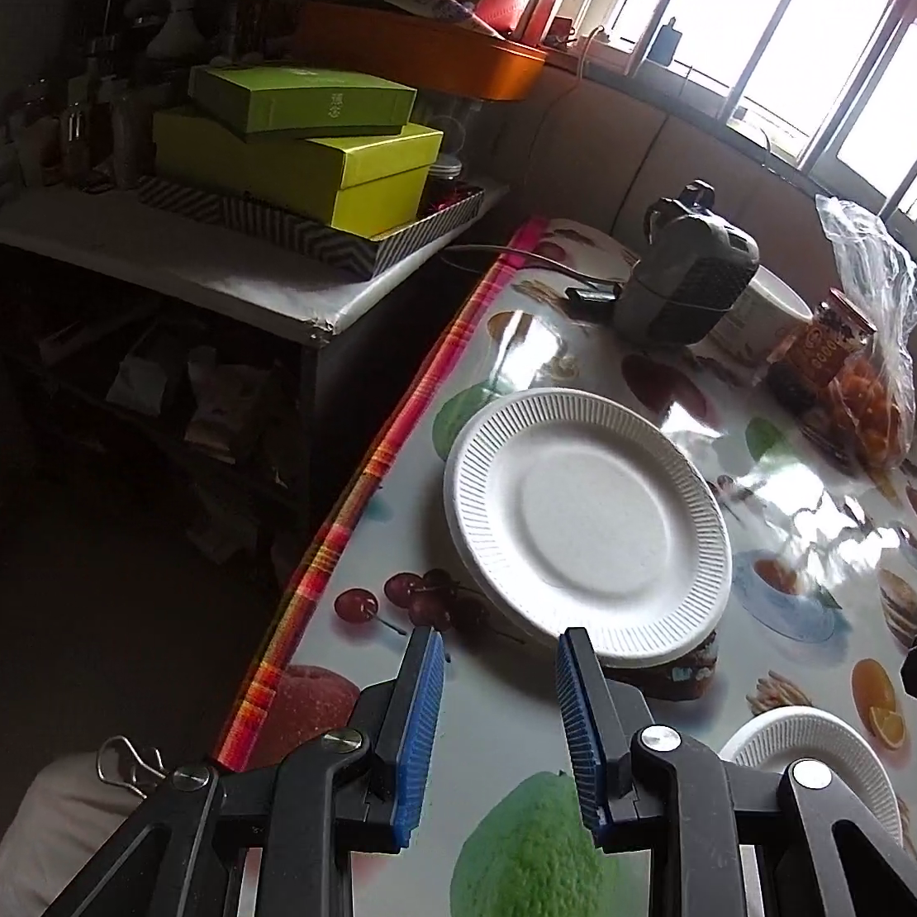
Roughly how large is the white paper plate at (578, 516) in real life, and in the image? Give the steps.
Real size ≈ 17.2 cm
Opposite edges: (474, 416), (703, 638)
Apparent size = sqrt((703 - 474)^2 + (638 - 416)^2) = 319 px
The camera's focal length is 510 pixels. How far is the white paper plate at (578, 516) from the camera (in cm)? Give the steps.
Depth = focal length * real size / apparent size = 510 * 17.2 / 319 = 27.5 cm
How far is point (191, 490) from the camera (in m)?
0.745
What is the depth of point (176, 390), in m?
0.537
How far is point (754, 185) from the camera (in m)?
0.530
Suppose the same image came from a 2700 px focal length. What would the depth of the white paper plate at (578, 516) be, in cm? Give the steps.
Depth = focal length * real size / apparent size = 2700 * 17.2 / 319 = 145.6 cm
